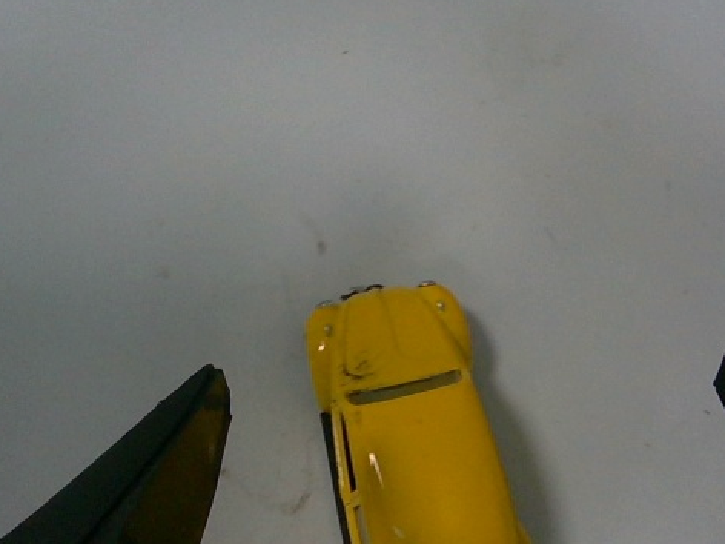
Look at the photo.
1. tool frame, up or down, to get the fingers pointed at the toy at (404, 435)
down
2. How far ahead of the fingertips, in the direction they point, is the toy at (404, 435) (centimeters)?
around 3.0cm
